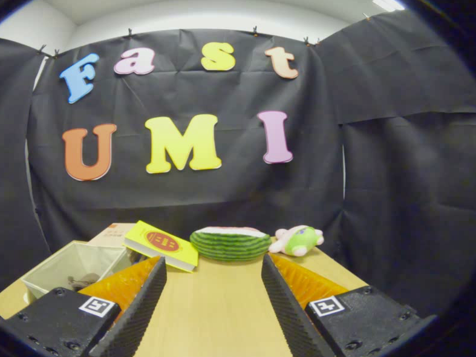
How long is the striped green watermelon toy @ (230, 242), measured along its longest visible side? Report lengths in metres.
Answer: From one end to the other, the striped green watermelon toy @ (230, 242) is roughly 0.287 m.
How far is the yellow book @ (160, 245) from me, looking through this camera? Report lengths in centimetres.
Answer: The estimated depth of the yellow book @ (160, 245) from the camera is 64.5 cm.
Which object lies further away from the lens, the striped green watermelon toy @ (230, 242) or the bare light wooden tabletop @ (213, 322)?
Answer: Checking the striped green watermelon toy @ (230, 242) against the bare light wooden tabletop @ (213, 322), the farther from the camera turns out to be the striped green watermelon toy.
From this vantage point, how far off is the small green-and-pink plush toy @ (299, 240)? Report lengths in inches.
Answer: The camera sees the small green-and-pink plush toy @ (299, 240) at a depth of 24.9 in.
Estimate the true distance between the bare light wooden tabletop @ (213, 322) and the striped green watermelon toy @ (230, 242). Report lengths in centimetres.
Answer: The real-world distance between the bare light wooden tabletop @ (213, 322) and the striped green watermelon toy @ (230, 242) is approximately 32.6 cm.
